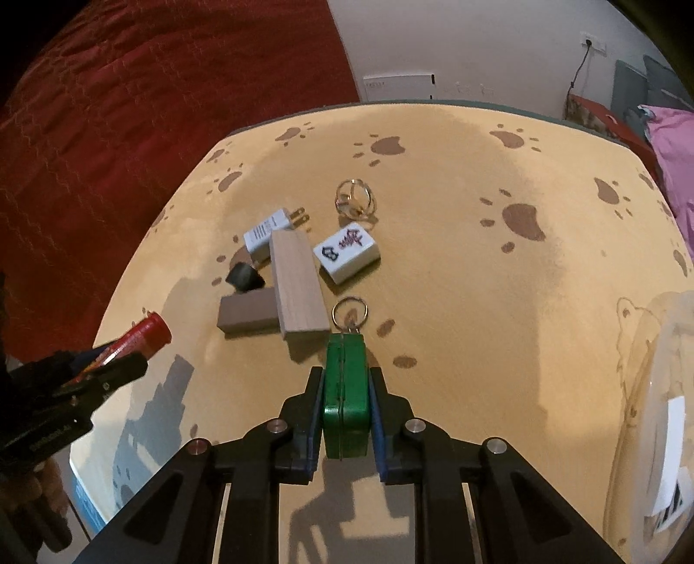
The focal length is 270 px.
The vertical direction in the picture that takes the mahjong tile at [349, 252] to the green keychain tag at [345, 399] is down.
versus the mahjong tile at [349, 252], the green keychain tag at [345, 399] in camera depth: closer
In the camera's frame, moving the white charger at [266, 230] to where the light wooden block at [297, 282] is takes 3.4 cm right, 4.7 cm down and 2.9 cm back.
